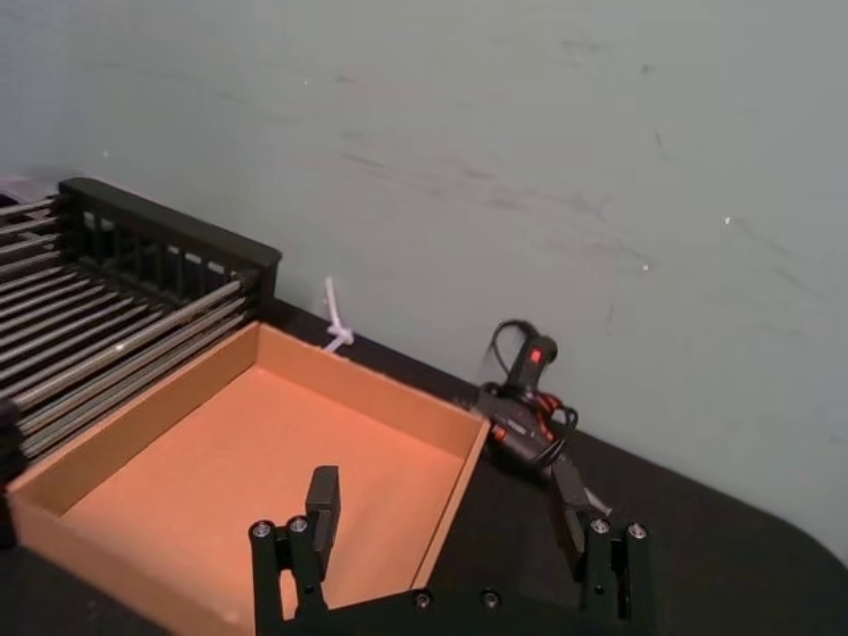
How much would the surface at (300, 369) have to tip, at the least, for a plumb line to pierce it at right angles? 87°
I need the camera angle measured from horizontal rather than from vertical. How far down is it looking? 29°
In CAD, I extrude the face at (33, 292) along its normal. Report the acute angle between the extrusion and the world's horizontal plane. 87°
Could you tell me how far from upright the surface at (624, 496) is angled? 90°
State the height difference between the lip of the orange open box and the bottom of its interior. 0.038 m
